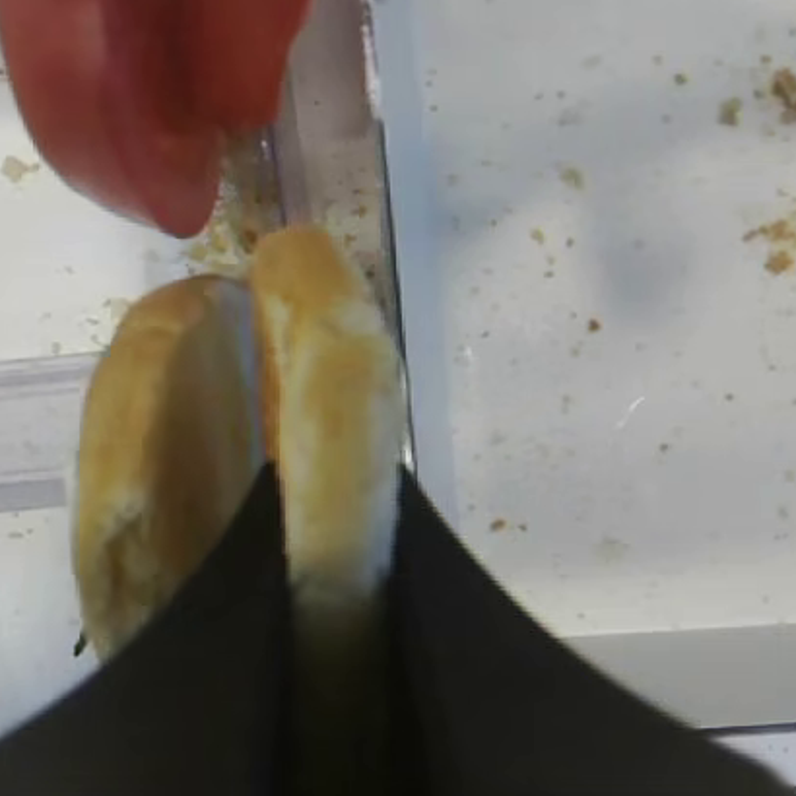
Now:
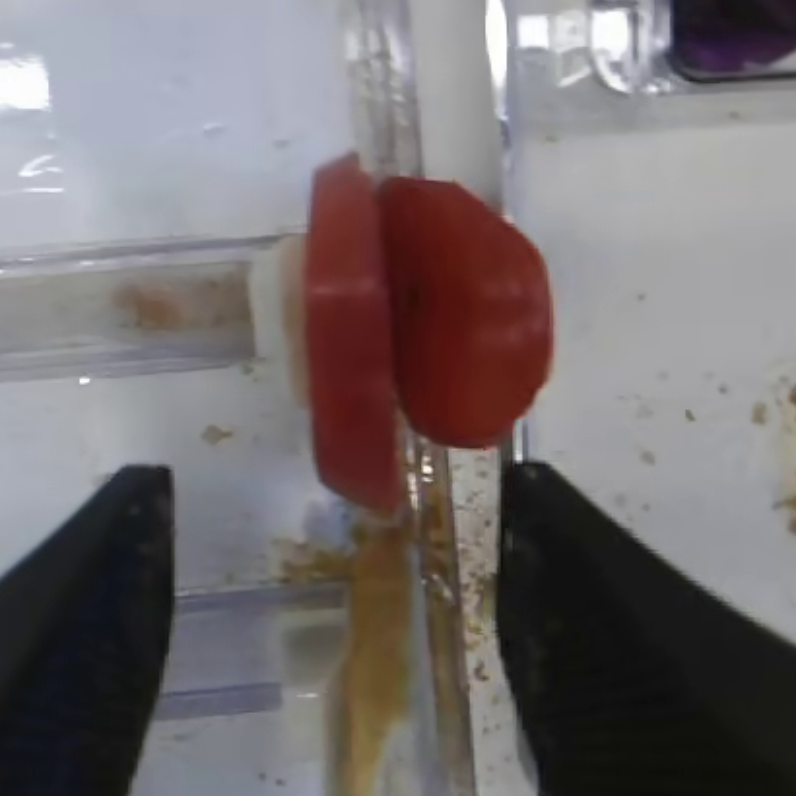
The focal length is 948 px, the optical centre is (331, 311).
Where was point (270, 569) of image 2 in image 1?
[104, 336]
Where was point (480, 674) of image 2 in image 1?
hidden
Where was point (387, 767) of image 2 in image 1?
hidden
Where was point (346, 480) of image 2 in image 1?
[85, 181]
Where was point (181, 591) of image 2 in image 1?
[0, 363]
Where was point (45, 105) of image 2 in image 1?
out of view
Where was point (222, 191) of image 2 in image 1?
out of view
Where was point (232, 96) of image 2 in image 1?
out of view
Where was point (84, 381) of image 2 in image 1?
out of view
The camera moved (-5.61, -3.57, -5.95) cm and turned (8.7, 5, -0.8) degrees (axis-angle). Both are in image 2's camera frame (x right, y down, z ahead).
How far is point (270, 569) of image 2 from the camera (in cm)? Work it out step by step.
Match in image 1: (104, 336)
Lens distortion: small
With the camera's turn undone = (104, 336) rotated by (-8.7, -5, 0.8) degrees = (9, 480)
Shift in x = 9 − 270 = -261 px
Pixels from centre = 9 − 331 = -322 px
Depth = (focal length × move right − pixels from centre × move ahead) / shift = (948 × (-5.61) − (-322) × (-5.95)) / (-261) = (-5318.28 − 1915.9) / (-261) = -7234.18 / (-261) = 27.7 cm
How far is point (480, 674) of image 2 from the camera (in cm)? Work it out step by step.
Match in image 1: hidden, so can't triangulate
Depth ≈ 28.3 cm
